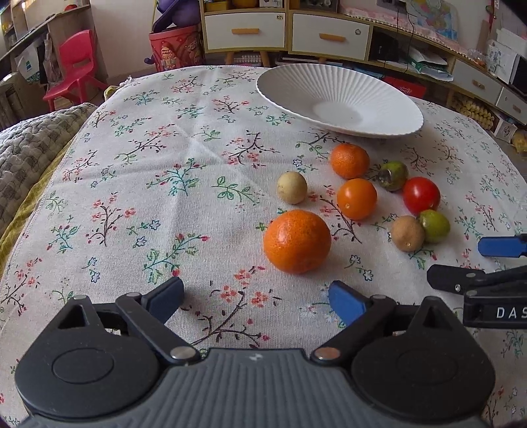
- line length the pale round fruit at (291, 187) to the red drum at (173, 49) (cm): 118.2
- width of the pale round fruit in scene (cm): 2.4
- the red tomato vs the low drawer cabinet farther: low drawer cabinet
